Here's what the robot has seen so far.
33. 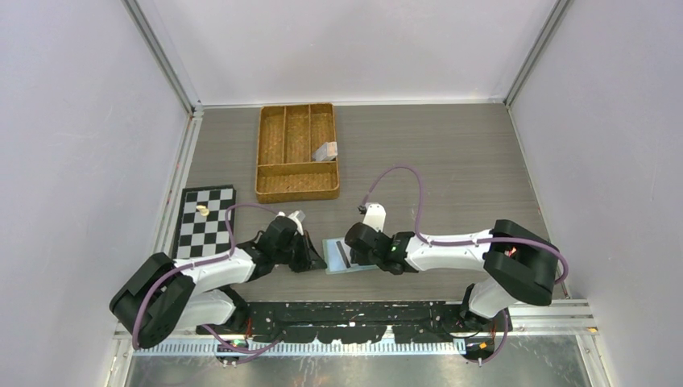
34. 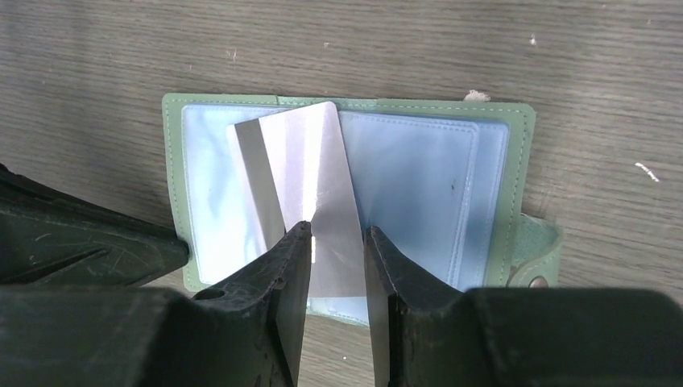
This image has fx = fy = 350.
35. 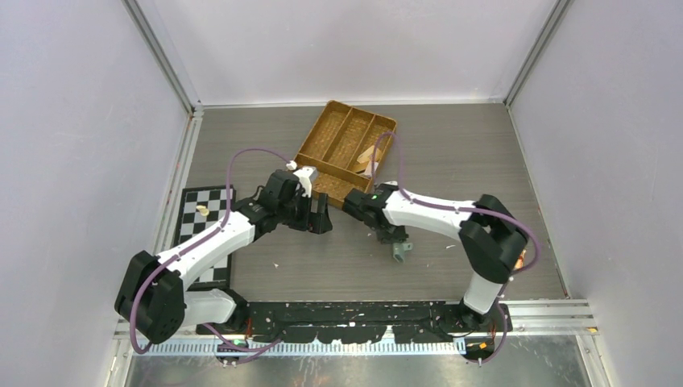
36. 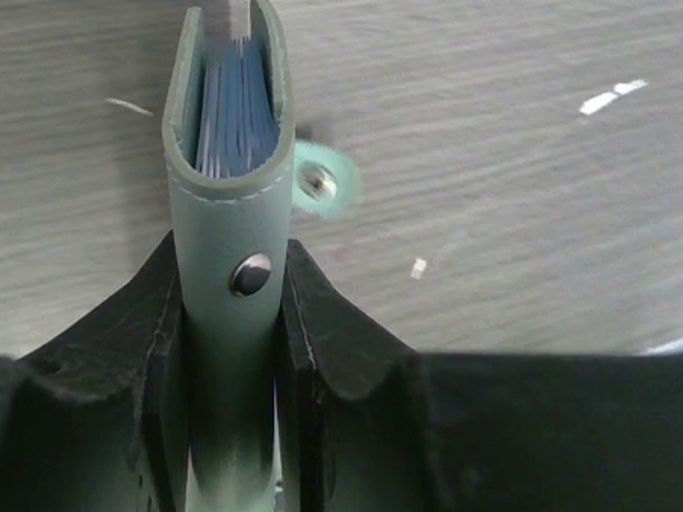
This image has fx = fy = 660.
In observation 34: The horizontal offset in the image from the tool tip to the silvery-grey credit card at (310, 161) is 1cm left.
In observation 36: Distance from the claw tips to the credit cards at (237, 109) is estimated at 4cm.
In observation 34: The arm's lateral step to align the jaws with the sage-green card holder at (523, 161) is 7cm right.
